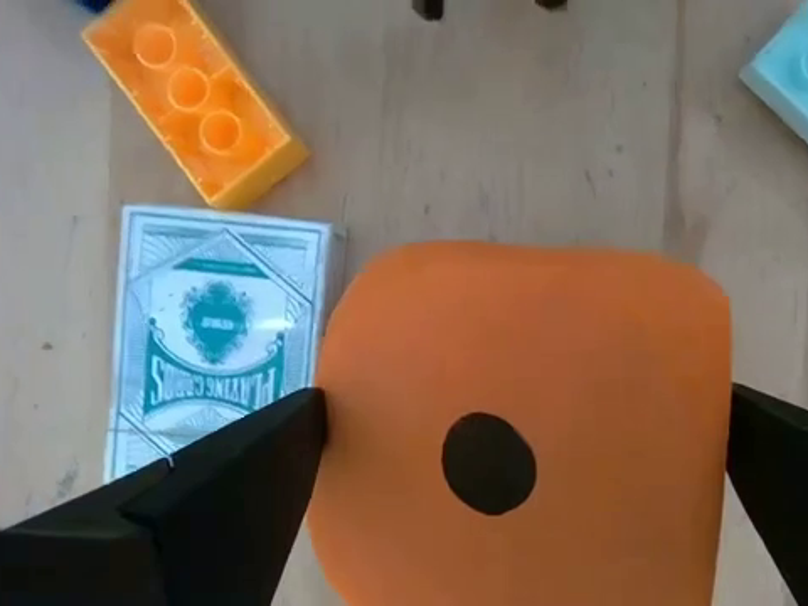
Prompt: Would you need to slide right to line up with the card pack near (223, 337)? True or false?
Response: False

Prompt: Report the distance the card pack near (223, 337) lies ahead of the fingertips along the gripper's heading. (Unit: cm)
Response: 5.6 centimeters

